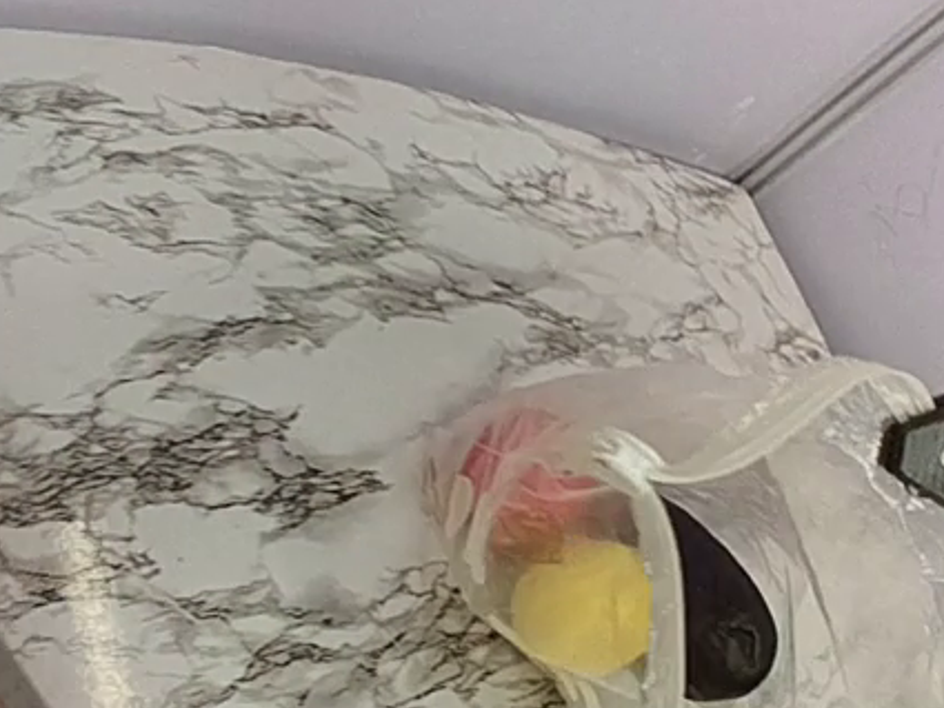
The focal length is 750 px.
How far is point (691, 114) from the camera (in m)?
0.688
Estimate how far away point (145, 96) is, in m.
0.371
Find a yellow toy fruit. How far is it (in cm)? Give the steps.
Pixel: (583, 604)
Edges: (580, 540), (580, 673)
Size in the image = 673 − 540 = 133 px
Real size ≈ 6.2 cm
Depth = focal length × real size / size in the image = 750 × 6.2 / 133 = 35.0 cm
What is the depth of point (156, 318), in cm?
32.5
